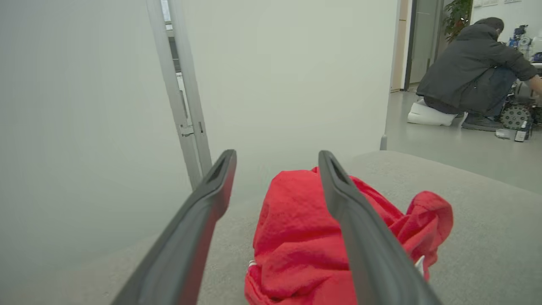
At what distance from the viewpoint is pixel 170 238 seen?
62 millimetres

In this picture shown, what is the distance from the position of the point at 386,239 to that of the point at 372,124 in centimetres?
111.3

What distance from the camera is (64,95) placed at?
46.3cm

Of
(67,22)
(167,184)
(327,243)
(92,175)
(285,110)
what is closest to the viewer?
(327,243)

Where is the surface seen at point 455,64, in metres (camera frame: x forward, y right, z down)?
(1.633, 1.524, -0.676)

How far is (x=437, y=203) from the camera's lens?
0.609ft

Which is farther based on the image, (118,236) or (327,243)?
(118,236)

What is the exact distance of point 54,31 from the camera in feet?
1.399

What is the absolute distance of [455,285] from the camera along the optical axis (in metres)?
0.244

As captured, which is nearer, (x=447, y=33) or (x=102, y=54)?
(x=102, y=54)

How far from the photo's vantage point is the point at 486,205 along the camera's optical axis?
1.258ft

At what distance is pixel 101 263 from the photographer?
0.305m

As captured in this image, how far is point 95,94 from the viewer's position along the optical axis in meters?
0.493

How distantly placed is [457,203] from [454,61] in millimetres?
1885

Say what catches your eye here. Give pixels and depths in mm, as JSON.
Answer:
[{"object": "plant", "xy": [457, 14], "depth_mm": 3216}, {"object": "person", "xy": [470, 72], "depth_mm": 1583}]

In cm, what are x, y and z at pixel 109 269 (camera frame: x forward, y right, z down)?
(29.5, -24.1, 18.4)

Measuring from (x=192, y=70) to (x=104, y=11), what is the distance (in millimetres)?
233
